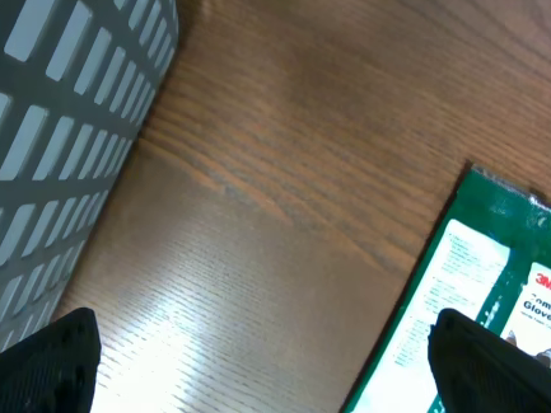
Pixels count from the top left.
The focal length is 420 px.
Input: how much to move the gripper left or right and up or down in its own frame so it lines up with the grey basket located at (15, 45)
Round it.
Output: Left: 7 cm, up: 6 cm.
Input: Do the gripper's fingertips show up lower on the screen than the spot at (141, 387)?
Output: No.
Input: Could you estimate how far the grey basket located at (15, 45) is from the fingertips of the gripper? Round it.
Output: 10 cm.
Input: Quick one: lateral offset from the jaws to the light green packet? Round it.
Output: Right: 20 cm.
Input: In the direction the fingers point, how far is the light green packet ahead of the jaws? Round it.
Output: 18 cm.
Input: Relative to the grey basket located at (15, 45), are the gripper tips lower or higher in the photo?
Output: Lower.
